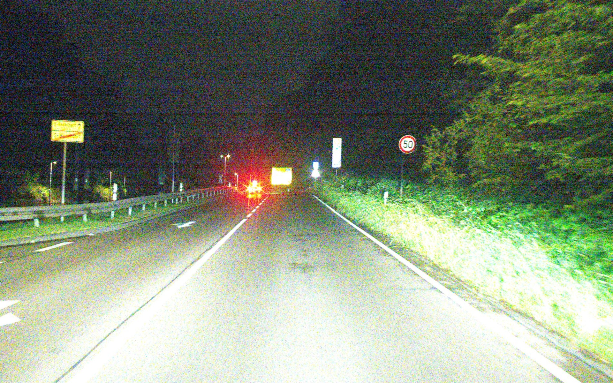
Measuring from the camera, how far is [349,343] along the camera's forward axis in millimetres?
9985

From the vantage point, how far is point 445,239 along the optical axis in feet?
64.8

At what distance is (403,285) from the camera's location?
50.0ft

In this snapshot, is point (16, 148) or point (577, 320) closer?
point (577, 320)

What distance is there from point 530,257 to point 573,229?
217 centimetres

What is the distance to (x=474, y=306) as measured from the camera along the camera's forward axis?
12979 millimetres

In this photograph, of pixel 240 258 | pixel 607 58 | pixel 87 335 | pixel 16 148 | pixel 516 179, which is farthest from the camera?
pixel 16 148

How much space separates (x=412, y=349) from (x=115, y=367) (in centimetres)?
261

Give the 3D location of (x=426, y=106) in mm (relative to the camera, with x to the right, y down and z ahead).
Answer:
(4429, -2910, 39644)

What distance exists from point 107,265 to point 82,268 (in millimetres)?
586

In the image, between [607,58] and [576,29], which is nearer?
[607,58]

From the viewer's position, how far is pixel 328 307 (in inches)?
498

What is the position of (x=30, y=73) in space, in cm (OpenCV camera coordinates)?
(-1989, -826, 7948)

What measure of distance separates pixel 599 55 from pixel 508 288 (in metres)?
3.67

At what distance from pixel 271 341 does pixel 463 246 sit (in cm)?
844

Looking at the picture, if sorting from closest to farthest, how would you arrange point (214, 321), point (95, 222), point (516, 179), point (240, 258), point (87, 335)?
point (87, 335) < point (214, 321) < point (516, 179) < point (240, 258) < point (95, 222)

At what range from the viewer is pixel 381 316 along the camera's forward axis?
12.0 m

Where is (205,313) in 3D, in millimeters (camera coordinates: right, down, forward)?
(-1095, 1390, 12146)

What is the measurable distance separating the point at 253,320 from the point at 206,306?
4.53 ft

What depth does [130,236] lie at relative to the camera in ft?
91.3

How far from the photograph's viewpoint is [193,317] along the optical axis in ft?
38.9

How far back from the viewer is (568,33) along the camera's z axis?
18.0 meters

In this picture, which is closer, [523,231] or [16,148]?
[523,231]
